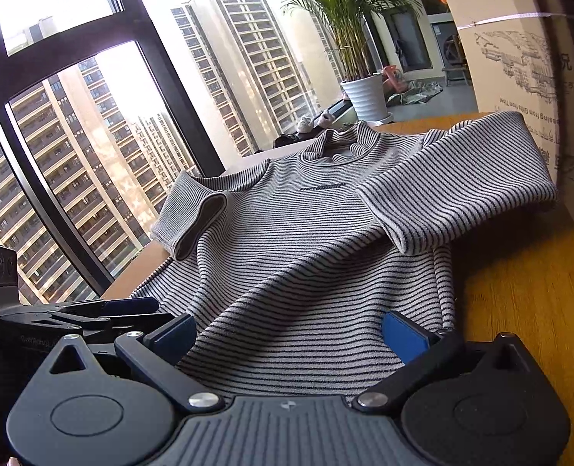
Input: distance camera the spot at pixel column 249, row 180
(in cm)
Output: 40.7
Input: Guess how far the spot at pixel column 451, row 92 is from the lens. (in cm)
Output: 244.7
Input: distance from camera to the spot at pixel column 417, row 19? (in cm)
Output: 270.3
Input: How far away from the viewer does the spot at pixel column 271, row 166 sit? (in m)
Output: 0.424
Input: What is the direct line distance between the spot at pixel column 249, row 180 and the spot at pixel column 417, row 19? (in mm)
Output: 4000
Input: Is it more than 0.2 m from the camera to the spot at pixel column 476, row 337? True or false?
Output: False.
